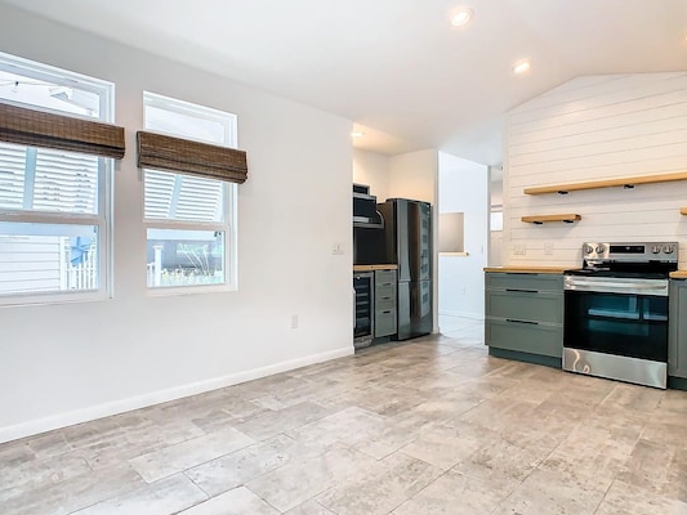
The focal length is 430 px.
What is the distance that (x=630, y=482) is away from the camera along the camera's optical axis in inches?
78.6

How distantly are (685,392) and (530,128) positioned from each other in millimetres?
2759

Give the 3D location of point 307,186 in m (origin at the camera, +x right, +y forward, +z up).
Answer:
(-0.35, 4.12, 0.68)

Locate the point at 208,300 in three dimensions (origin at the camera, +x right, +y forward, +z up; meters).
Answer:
(-1.06, 3.34, -0.34)

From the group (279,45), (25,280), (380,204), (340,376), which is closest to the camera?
(25,280)

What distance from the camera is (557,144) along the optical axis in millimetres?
4364

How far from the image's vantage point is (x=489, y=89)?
4108 millimetres

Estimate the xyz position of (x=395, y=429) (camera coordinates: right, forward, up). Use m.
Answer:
(0.31, 2.56, -1.03)

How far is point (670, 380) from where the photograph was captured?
344cm

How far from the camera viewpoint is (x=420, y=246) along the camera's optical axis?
5544 millimetres

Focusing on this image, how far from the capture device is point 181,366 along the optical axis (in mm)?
3175

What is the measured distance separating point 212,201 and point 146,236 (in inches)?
25.3

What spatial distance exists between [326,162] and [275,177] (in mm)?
694

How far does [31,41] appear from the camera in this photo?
252 cm

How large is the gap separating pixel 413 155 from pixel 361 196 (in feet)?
4.54

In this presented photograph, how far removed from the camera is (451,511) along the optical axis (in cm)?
175

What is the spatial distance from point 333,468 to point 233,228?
212 centimetres

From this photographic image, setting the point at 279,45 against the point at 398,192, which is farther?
the point at 398,192

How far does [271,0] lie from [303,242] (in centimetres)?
205

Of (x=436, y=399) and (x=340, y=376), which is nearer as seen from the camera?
(x=436, y=399)

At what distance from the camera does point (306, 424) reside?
2.65m

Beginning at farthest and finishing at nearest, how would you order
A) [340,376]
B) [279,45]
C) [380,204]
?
[380,204], [340,376], [279,45]

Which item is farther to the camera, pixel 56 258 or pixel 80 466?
pixel 56 258
